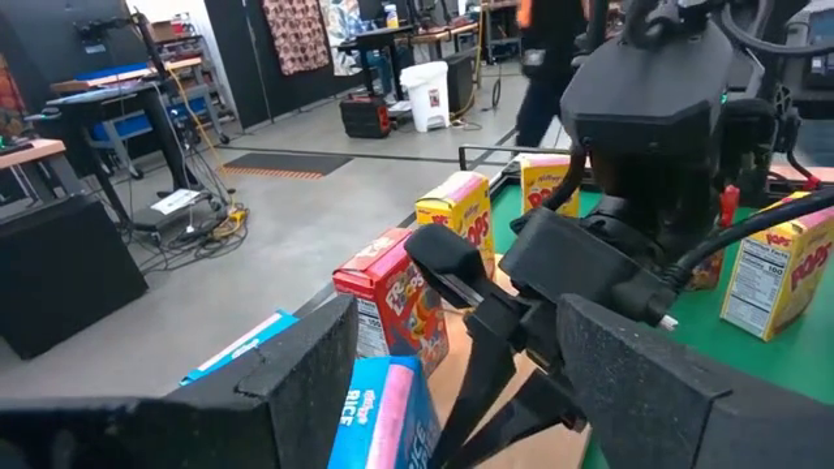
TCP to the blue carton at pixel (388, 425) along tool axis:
5.0 cm
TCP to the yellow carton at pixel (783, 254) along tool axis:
23.5 cm
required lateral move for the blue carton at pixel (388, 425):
left
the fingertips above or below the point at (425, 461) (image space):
above
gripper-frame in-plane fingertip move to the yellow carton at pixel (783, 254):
29.9 cm right and 7.9 cm down
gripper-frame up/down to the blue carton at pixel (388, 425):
8.6 cm down
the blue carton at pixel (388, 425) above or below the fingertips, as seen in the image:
below
